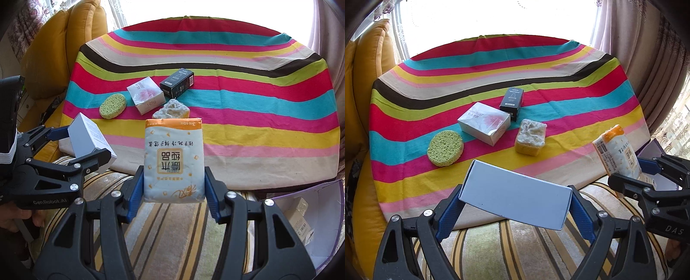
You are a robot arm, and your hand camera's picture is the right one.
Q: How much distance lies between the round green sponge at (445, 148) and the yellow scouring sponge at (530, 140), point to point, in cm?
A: Roughly 15.9 cm
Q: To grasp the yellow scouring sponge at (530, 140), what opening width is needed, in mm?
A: Roughly 51 mm
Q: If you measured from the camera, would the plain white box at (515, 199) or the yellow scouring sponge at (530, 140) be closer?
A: The plain white box
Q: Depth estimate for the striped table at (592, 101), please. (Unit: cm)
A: Roughly 36.2 cm
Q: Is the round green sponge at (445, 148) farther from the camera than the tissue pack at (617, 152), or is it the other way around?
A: The round green sponge
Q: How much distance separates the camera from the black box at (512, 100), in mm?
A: Roughly 271 mm
